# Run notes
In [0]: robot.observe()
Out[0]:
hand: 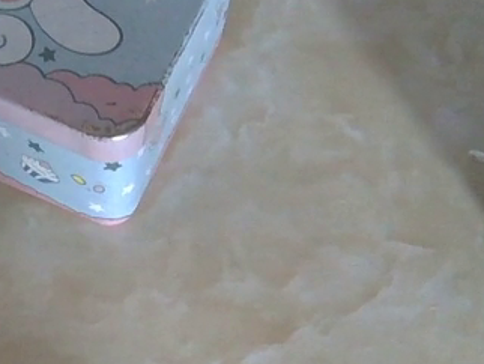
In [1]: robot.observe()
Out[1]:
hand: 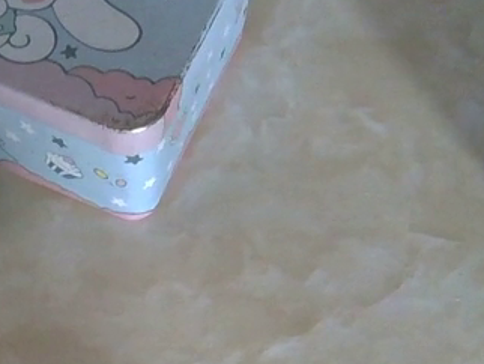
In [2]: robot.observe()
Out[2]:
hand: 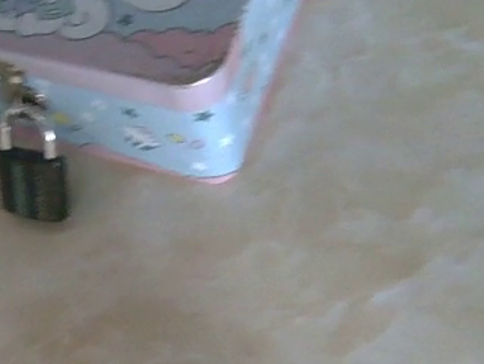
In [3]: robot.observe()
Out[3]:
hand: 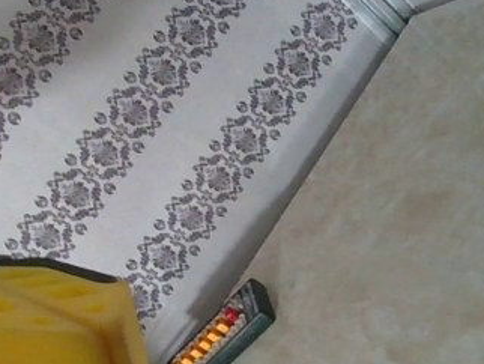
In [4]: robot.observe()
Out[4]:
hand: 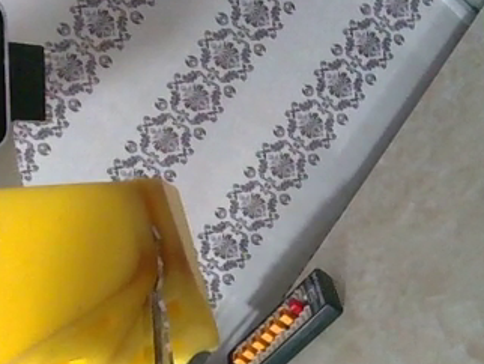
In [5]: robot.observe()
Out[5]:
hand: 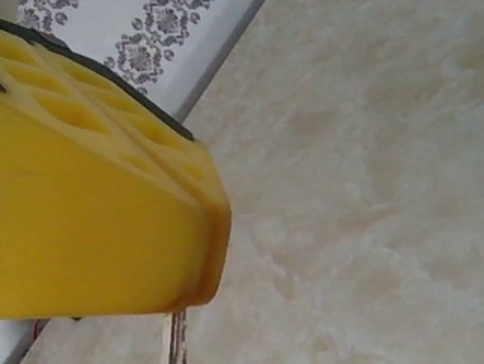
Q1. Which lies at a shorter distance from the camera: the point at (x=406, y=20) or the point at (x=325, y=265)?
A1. The point at (x=325, y=265) is the nearer one.

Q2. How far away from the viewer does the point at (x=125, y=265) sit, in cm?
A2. The depth is 8.0 centimeters.

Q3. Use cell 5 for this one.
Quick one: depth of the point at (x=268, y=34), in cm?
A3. Close to 71.2 centimeters.

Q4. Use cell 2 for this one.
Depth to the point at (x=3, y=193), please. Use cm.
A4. Around 24.8 centimeters.

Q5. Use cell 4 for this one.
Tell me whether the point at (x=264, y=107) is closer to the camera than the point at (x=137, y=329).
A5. No.

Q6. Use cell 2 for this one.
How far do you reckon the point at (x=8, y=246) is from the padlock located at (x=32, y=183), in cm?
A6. Just about 3.5 centimeters.

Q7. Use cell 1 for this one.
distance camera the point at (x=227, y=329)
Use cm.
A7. Roughly 23.6 centimeters.

